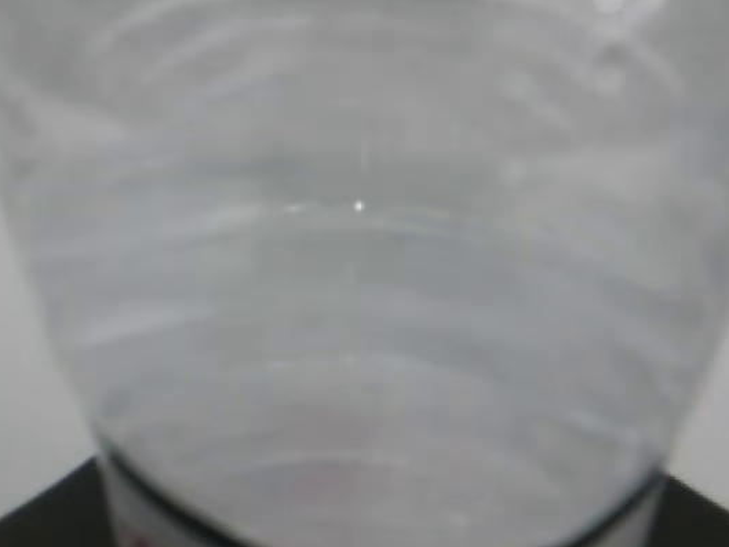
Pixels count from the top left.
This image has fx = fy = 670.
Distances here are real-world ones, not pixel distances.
Operator: Any idea how far the point at (x=25, y=331) is from the point at (x=40, y=380)?
Robot: 1.2 inches
Operator: Any idea how far the point at (x=11, y=339) is from the point at (x=699, y=469)?
Robot: 10.3 inches
Operator: Any idea how far the point at (x=43, y=448) is from the point at (x=47, y=467)?
Robot: 0.4 inches
